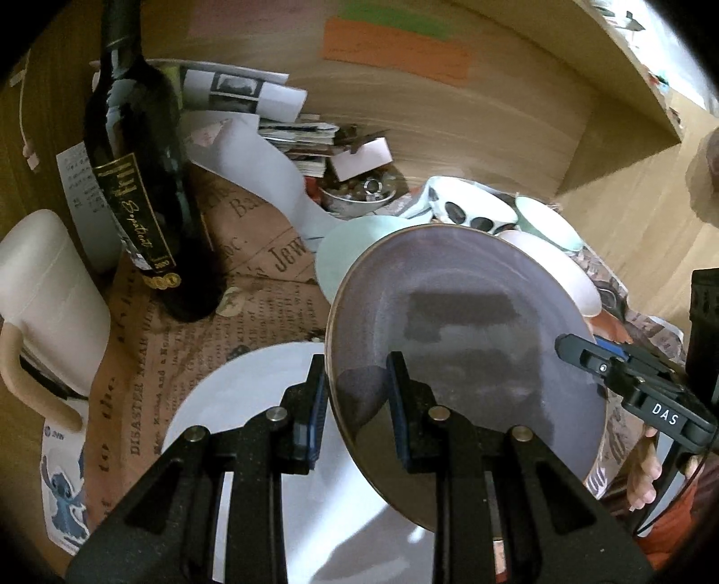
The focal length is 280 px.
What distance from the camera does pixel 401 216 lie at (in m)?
0.354

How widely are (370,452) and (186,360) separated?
0.175 metres

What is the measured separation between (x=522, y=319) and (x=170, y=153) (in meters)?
0.266

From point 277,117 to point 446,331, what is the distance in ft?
0.737

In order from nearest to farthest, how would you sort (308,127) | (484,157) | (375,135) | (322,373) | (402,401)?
(402,401)
(322,373)
(308,127)
(375,135)
(484,157)

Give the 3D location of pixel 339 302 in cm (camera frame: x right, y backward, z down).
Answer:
(-0.9, -12.8, 0.5)

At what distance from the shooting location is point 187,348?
0.203 m

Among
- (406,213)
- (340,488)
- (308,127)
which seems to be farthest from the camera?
(406,213)

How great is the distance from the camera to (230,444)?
6.8 centimetres

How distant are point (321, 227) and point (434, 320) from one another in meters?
0.186

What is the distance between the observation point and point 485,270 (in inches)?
7.25

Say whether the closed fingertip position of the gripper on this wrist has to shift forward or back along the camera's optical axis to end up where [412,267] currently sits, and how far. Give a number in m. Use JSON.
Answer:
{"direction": "forward", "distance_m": 0.037}

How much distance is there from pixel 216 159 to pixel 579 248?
0.509 meters

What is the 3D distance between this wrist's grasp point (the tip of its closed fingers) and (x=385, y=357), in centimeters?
1.4

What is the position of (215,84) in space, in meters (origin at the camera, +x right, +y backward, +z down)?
(-0.119, -0.158, -0.171)

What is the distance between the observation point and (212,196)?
20.1 cm

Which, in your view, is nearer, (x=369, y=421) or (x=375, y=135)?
(x=369, y=421)

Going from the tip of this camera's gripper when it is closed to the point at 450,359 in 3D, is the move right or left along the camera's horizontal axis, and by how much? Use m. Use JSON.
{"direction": "right", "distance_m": 0.054}

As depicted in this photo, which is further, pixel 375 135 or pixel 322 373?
pixel 375 135

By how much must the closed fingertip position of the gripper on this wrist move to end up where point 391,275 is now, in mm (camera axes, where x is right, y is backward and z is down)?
(19, -28, -43)

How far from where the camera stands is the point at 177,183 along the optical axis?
0.146m

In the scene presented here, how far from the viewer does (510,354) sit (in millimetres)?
163

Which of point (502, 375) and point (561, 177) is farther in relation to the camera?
point (561, 177)

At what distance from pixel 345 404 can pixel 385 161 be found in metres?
0.292

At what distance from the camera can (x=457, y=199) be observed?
0.334 meters

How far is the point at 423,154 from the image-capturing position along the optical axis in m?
0.383

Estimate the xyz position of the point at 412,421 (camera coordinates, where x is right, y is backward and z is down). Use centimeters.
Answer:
(1.6, -7.6, 3.9)
